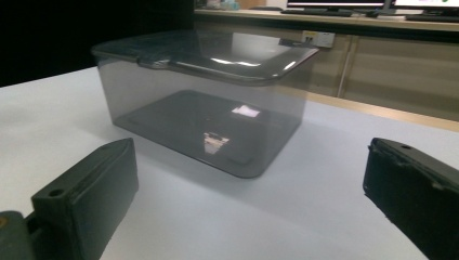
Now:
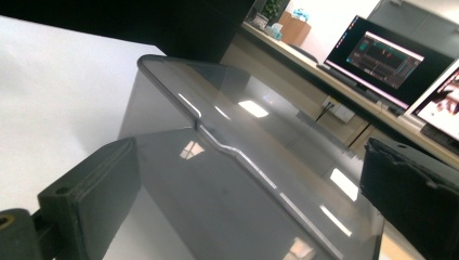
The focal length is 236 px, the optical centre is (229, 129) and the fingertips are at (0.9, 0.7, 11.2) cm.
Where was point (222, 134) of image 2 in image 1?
[156, 56]
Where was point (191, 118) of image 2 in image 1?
[134, 60]
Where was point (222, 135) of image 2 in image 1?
[155, 57]
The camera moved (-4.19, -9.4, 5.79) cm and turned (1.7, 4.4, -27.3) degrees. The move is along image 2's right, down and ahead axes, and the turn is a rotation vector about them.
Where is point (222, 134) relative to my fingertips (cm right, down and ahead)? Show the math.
In image 1: (156, 56)
Lens distortion: small
With the camera's turn undone = (156, 56) rotated by (-1.7, -4.4, 27.3) degrees = (178, 32)
Parallax in y = 32 - 134 = -102 px
Pixels from centre = 32 - 129 = -97 px
Depth = (focal length * move down - pixels from centre * move ahead) / parallax = (236 * (-9.4) - (-97) * 5.79) / (-102) = (-2218.4 - (-561.63)) / (-102) = -1656.77 / (-102) = 16.2 cm
Right of the camera = (x - centre x) * depth / focal length = (222 - 229) * 16.2 / 236 = -0.5 cm
Down from the camera = (y - centre y) * depth / focal length = (134 - 129) * 16.2 / 236 = 0.3 cm
From the fingertips = (right, down, depth) - fingertips = (-0.5, 0.3, 16.2) - (0.9, 0.7, 11.2) = (-1.4, -0.4, 5.0) cm
Would the fingertips close on that exact spot? no
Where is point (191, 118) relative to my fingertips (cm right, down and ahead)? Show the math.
In image 1: (134, 60)
Lens distortion: small
With the camera's turn undone = (134, 60) rotated by (-1.7, -4.4, 27.3) degrees = (156, 25)
Parallax in y = 25 - 118 = -93 px
Pixels from centre = 25 - 129 = -104 px
Depth = (focal length * move down - pixels from centre * move ahead) / parallax = (236 * (-9.4) - (-104) * 5.79) / (-93) = (-2218.4 - (-602.16)) / (-93) = -1616.24 / (-93) = 17.4 cm
Right of the camera = (x - centre x) * depth / focal length = (191 - 229) * 17.4 / 236 = -2.8 cm
Down from the camera = (y - centre y) * depth / focal length = (118 - 129) * 17.4 / 236 = -0.8 cm
From the fingertips = (right, down, depth) - fingertips = (-2.8, -0.8, 17.4) - (0.9, 0.7, 11.2) = (-3.7, -1.5, 6.2) cm
Would the fingertips close on that exact spot? no
